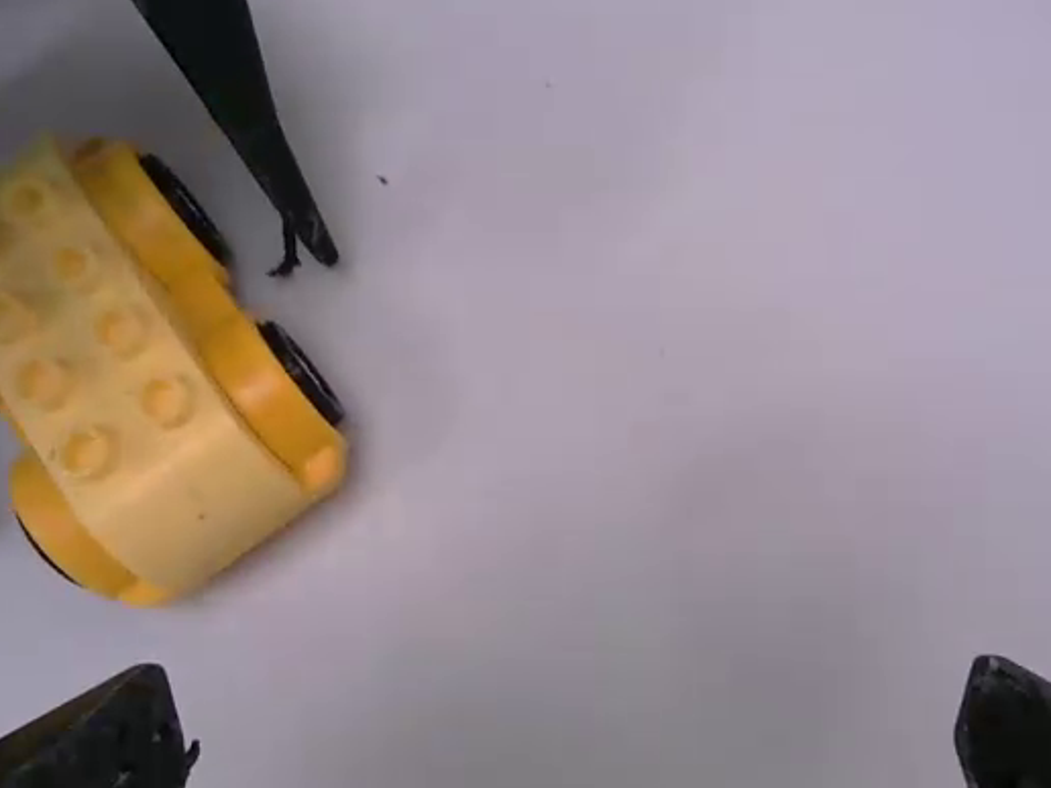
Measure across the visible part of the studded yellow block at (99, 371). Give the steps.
Physical size ≈ 4.9 cm
Edge pixels: (17, 429), (226, 282)
Size in the image = sqrt((226 - 17)^2 + (429 - 282)^2) = 256 px
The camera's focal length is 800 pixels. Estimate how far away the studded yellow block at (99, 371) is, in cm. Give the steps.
Depth = focal length * physical size / size in the image = 800 * 4.9 / 256 = 15.3 cm
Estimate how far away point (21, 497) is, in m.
0.146
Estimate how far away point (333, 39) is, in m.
0.202
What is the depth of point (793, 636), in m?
0.177
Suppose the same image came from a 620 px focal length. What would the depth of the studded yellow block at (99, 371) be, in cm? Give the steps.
Depth = focal length * physical size / size in the image = 620 * 4.9 / 256 = 11.9 cm
